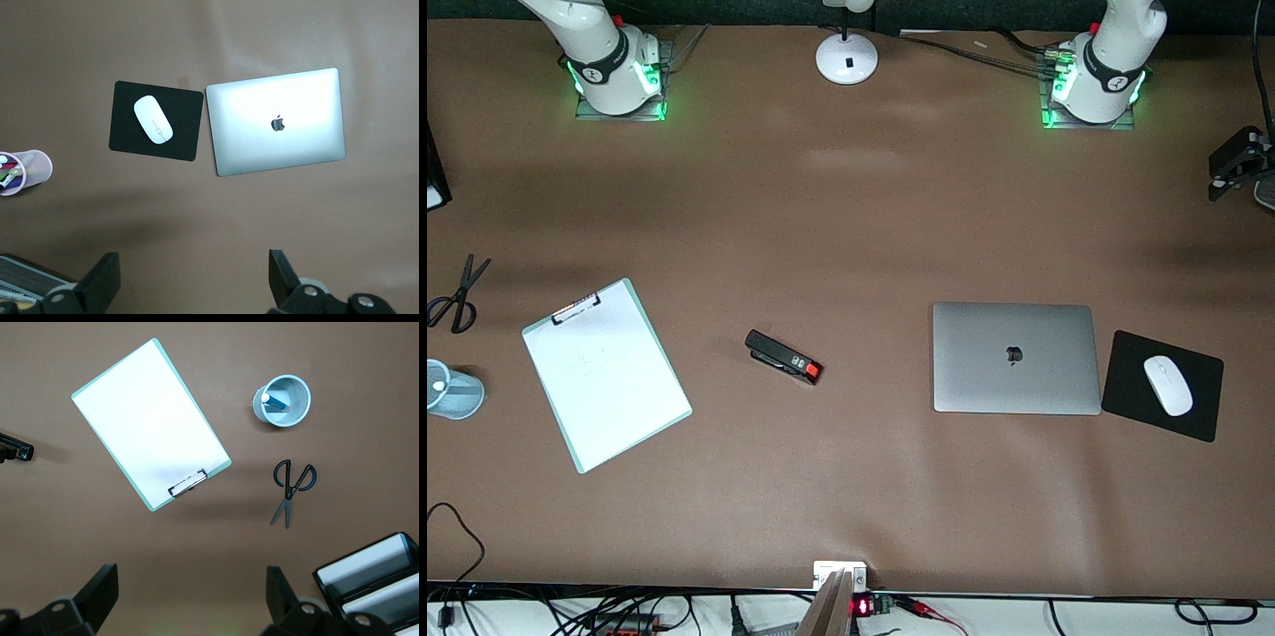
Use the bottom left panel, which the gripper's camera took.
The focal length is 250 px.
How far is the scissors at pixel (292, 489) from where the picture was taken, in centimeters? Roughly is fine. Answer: 58 centimeters
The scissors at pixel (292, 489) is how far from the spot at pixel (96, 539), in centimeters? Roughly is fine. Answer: 48 centimeters
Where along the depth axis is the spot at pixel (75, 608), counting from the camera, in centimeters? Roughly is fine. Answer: 11 centimeters
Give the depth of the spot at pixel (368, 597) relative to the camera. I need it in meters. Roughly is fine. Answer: 0.51 meters
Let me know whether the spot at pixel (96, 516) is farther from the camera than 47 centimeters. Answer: yes
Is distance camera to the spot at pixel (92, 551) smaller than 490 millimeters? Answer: no
